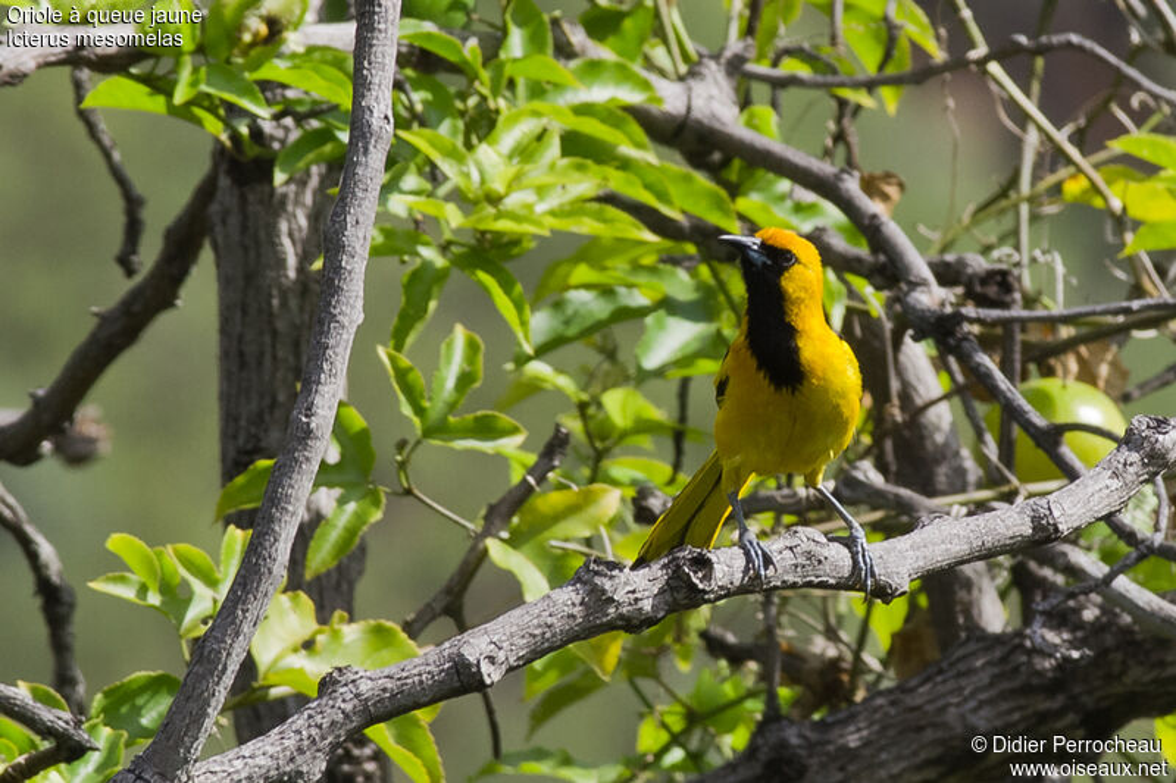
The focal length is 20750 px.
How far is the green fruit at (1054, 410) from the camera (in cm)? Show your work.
Endpoints: (1013, 472), (1120, 409)
Real size ≈ 5.3 cm
Size in the image = √((1120 - 1013)² + (472 - 409)²) = 124 px
Distance = focal length × real size / size in the image = 20750 × 5.3 / 124 = 886.9 cm
